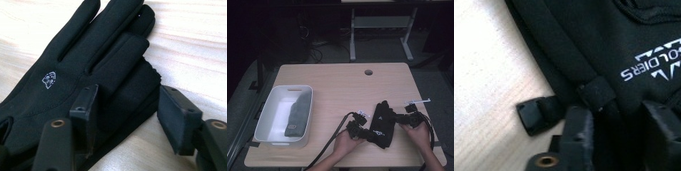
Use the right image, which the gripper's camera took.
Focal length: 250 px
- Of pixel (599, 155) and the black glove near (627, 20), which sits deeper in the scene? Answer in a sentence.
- Between pixel (599, 155) and the black glove near (627, 20), the more distant from the lens is the black glove near (627, 20).
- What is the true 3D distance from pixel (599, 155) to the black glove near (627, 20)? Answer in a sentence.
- The segment joining pixel (599, 155) and the black glove near (627, 20) has a length of 6.5cm.
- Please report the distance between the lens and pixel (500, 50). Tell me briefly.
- In camera coordinates, pixel (500, 50) has a depth of 11.3cm.
